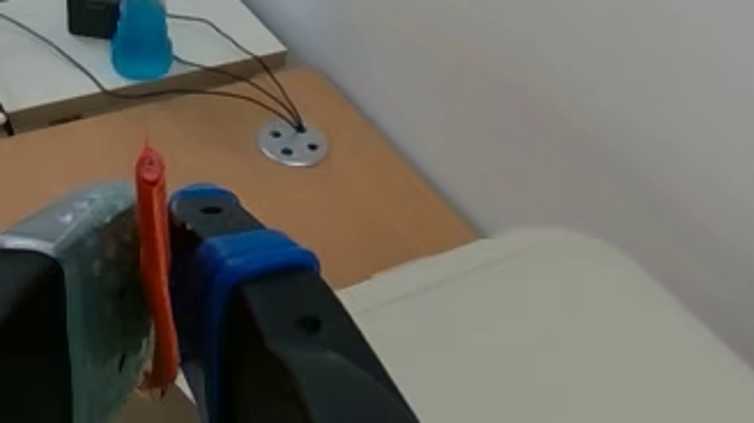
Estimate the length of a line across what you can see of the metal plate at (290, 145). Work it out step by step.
Real size ~ 7.3 cm
Opposite edges: (258, 141), (326, 147)
Size in pixels = sqrt((326 - 258)**2 + (147 - 141)**2) = 68 px
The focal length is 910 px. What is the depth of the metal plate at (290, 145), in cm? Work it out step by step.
Distance from the camera = focal length * real size / size in pixels = 910 * 7.3 / 68 = 97.7 cm
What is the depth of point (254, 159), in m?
0.927
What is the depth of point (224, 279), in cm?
10.1
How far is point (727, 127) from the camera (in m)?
0.634
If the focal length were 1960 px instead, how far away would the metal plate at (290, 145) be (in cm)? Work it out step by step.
Distance from the camera = focal length * real size / size in pixels = 1960 * 7.3 / 68 = 210.4 cm
